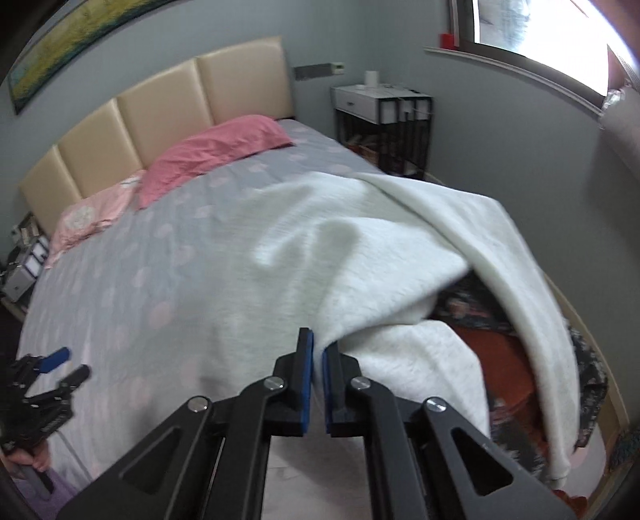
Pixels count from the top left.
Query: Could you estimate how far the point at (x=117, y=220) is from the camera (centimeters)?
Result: 79.2 cm
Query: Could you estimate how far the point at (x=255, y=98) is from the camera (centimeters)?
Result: 105.6 cm
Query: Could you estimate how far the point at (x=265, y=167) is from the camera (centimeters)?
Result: 80.2 cm
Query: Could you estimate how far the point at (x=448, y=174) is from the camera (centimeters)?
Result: 122.0 cm
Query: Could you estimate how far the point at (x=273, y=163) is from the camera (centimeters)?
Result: 81.4 cm
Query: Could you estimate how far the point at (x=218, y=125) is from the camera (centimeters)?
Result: 91.3 cm
